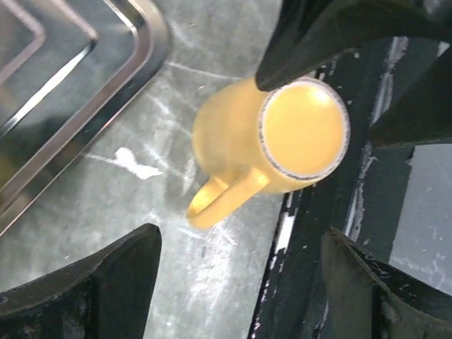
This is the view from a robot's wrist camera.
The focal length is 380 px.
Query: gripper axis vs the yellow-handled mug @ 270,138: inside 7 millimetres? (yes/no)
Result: no
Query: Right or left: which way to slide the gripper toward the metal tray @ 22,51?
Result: I'd say left.
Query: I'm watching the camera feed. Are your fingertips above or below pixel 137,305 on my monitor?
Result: The fingertips appear above pixel 137,305 in the shot.
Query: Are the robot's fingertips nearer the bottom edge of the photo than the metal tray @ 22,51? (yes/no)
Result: Yes.
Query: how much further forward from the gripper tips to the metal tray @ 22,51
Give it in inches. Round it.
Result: 5 inches from the fingertips.
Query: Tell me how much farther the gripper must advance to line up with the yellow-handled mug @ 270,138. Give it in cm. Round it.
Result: About 6 centimetres along the axis.
